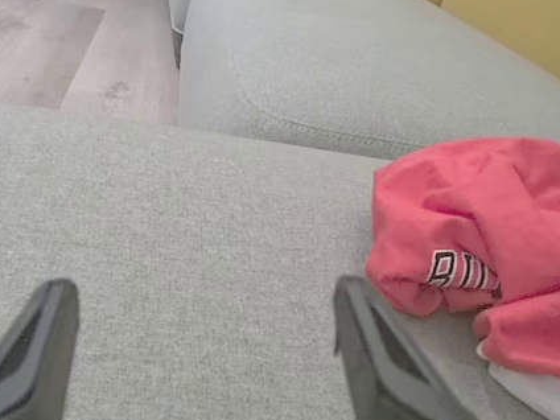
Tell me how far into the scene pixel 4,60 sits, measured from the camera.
Approximately 159.9 cm.
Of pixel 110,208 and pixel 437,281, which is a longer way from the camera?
Pixel 110,208 is more distant.
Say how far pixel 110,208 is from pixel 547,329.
It's about 19.5 cm.
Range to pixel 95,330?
Pixel 95,330 sits about 23.0 cm away.
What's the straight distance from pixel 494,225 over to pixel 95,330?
Roughly 15.5 cm in a straight line.
